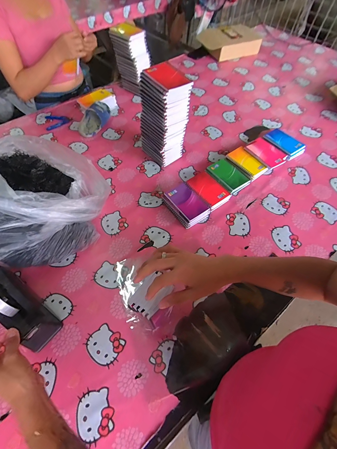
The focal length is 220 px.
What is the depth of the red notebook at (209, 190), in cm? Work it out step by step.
Edges: (195, 175), (222, 204)
Actual size ≈ 13.4 cm
Size in pixels = sqrt((222 - 195)^2 + (204 - 175)^2) = 40 px
Distance = focal length * actual size / size in pixels = 220 * 13.4 / 40 = 73.7 cm
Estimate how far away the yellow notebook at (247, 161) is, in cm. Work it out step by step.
Edges: (232, 151), (261, 175)
Actual size ≈ 13.4 cm
Size in pixels = sqrt((261 - 232)^2 + (175 - 151)^2) = 38 px
Distance = focal length * actual size / size in pixels = 220 * 13.4 / 38 = 77.6 cm
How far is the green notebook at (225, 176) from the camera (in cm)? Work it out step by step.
Edges: (214, 162), (243, 188)
Actual size ≈ 13.6 cm
Size in pixels = sqrt((243 - 214)^2 + (188 - 162)^2) = 39 px
Distance = focal length * actual size / size in pixels = 220 * 13.6 / 39 = 76.7 cm
